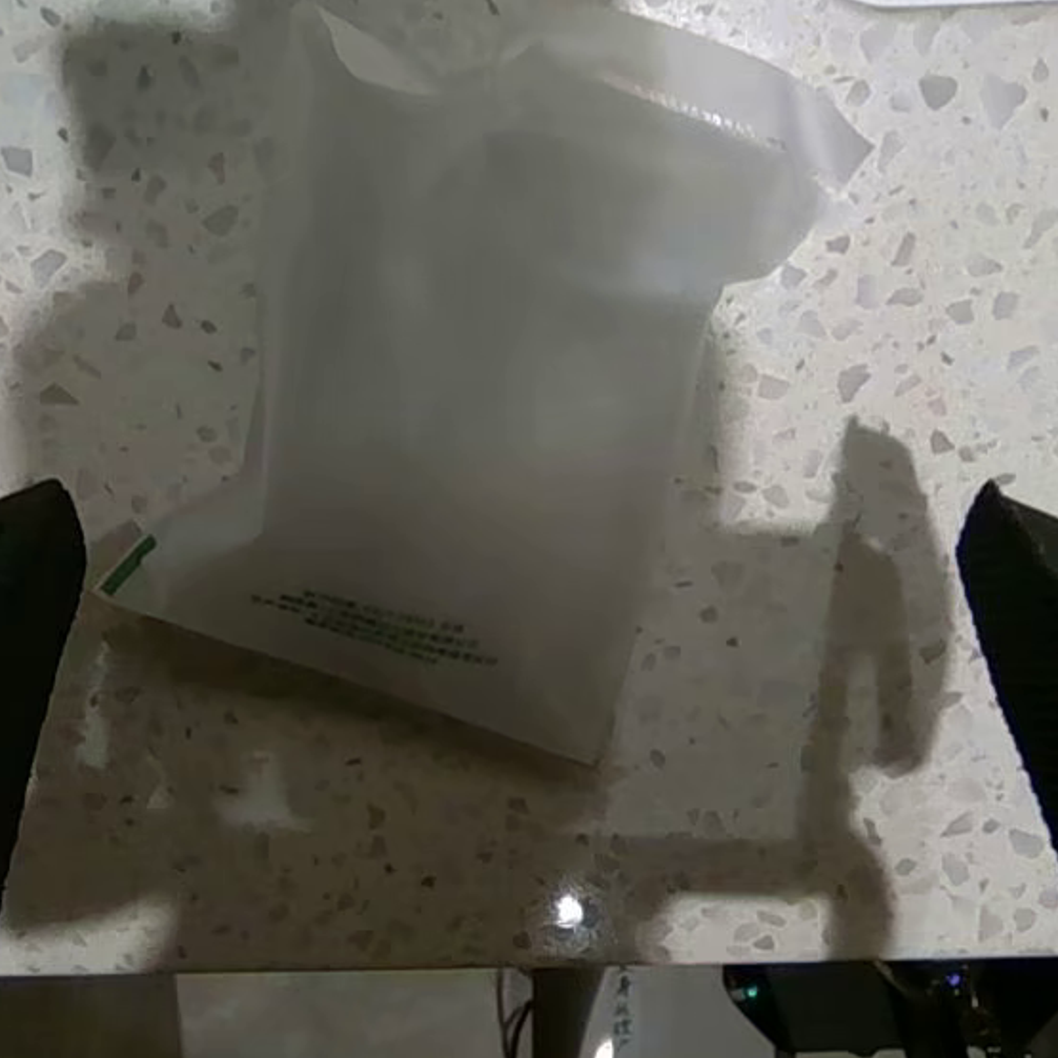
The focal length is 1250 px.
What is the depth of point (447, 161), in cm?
13.2
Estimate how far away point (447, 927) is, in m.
0.183
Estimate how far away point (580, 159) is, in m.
0.130
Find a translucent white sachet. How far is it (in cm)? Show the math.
Position in the image: (479, 408)
Endpoints: (369, 693), (603, 10)
Apparent size = sqrt((603 - 369)^2 + (693 - 10)^2) = 722 px
True size: about 8.2 cm
Depth = focal length * true size / apparent size = 1250 * 8.2 / 722 = 14.2 cm
